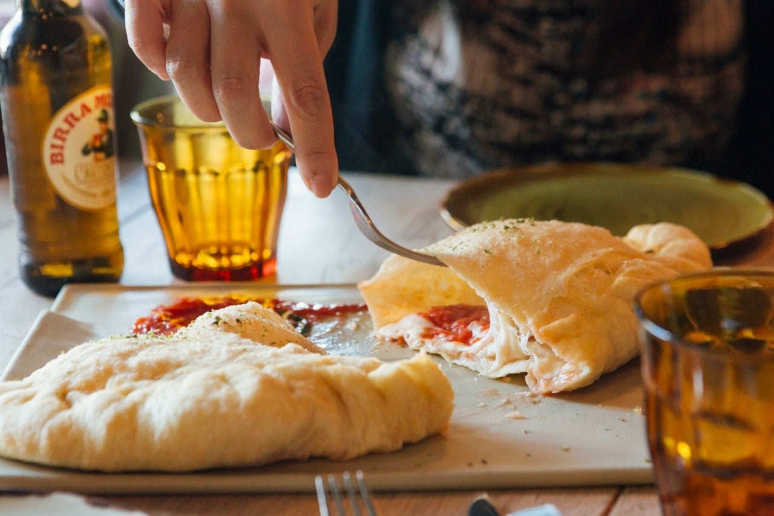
1. Which is the closer of the two, the second amber glass @ (212, 193) or the sliced calzone half @ (528, 297)?
sliced calzone half
2. the second amber glass @ (212, 193) how wide
(in cm) Number only.
7.6
3. Please estimate the real-world length of the sliced calzone half @ (528, 297), taking its longest visible dimension. (in cm) Number only.
15.2
